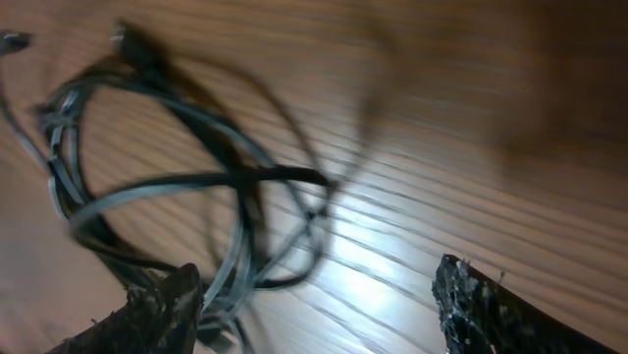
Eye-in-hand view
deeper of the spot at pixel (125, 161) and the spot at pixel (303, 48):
The spot at pixel (125, 161)
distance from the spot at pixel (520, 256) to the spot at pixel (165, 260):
21.3 cm
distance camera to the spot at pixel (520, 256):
12.3 cm
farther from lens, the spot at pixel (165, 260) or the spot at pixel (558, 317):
The spot at pixel (165, 260)
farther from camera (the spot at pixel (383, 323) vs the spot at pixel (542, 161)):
The spot at pixel (383, 323)
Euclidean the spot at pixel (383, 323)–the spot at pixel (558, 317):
7.4 cm
